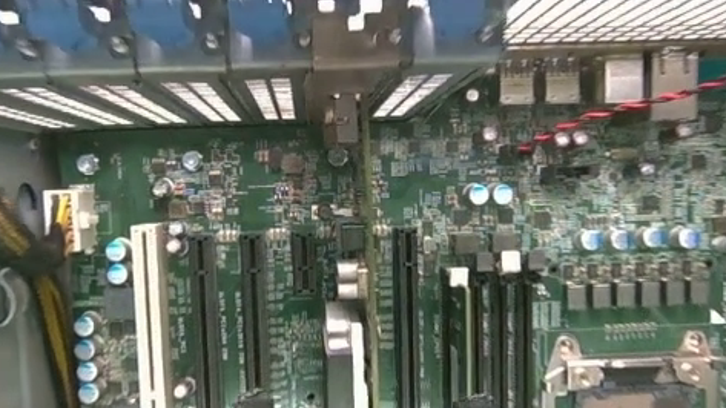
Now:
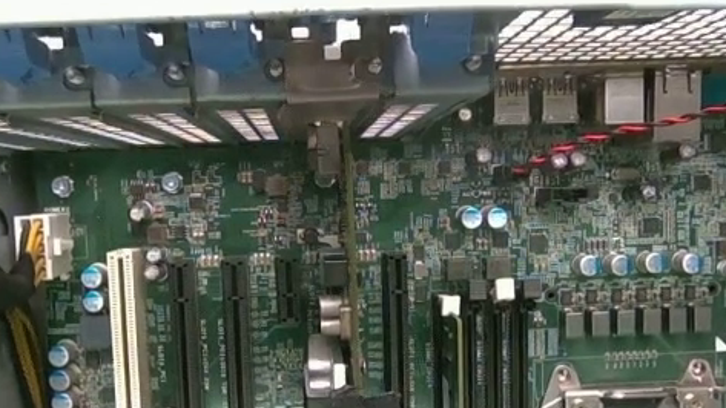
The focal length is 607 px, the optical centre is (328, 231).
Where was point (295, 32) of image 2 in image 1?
[321, 5]
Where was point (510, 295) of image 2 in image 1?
[516, 267]
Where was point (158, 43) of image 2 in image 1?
[197, 15]
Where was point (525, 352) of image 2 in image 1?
[529, 323]
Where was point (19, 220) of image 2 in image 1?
[49, 194]
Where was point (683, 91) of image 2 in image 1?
[680, 71]
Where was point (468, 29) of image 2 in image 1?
[482, 3]
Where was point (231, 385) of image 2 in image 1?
[248, 355]
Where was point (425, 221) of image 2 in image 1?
[434, 198]
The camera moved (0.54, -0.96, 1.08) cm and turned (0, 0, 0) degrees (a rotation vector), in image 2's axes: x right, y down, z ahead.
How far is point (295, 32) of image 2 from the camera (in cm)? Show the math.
Match in image 1: (321, 5)
Lens distortion: small
Without the rotation = (321, 5) rotated by (0, 0, 0) degrees = (321, 5)
Shift in y = 5 - 32 = -27 px
Pixels from centre = 5 - 231 = -226 px
Depth = (focal length * move down - pixels from centre * move ahead) / shift = (607 * (-0.96) - (-226) * 1.08) / (-27) = (-582.72 - (-244.08)) / (-27) = -338.64 / (-27) = 12.5 cm
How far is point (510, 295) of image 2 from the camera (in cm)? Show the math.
Match in image 1: (516, 267)
Lens distortion: small
Without the rotation = (516, 267) rotated by (0, 0, 0) degrees = (516, 267)
Shift in y = 267 - 295 = -28 px
Pixels from centre = 267 - 231 = 36 px
Depth = (focal length * move down - pixels from centre * move ahead) / shift = (607 * (-0.96) - 36 * 1.08) / (-28) = (-582.72 - 38.88) / (-28) = -621.6 / (-28) = 22.2 cm
